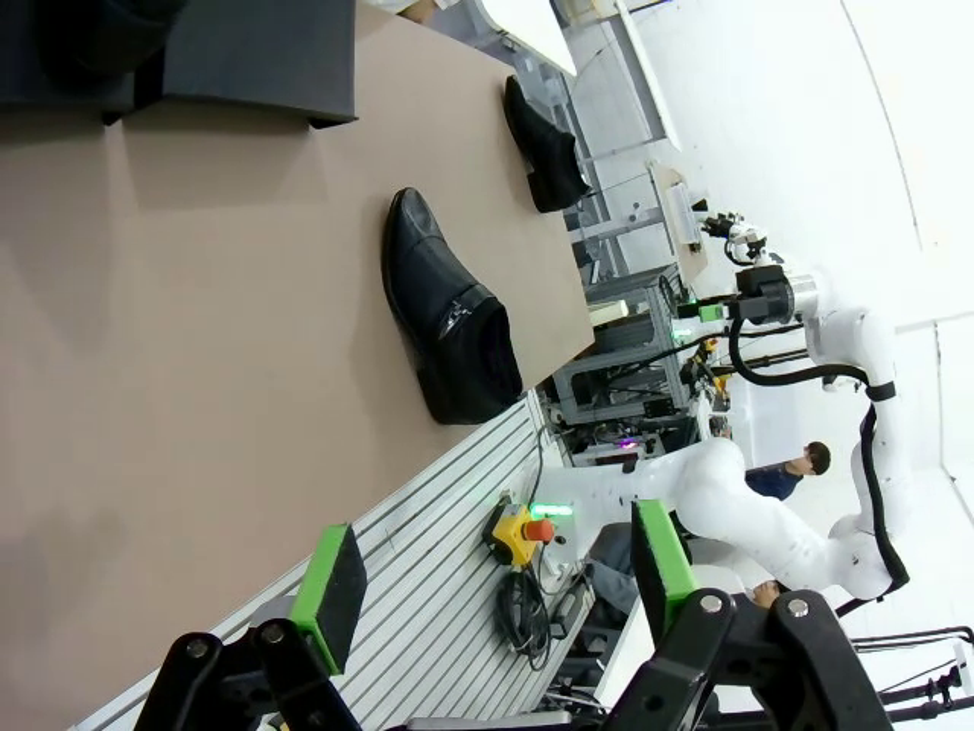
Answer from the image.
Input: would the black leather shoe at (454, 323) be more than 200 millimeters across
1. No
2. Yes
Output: 1
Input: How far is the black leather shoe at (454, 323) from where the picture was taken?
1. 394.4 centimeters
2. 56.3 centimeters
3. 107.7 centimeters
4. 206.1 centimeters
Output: 2
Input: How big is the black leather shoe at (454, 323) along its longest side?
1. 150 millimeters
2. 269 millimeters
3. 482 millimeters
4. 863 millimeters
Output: 2
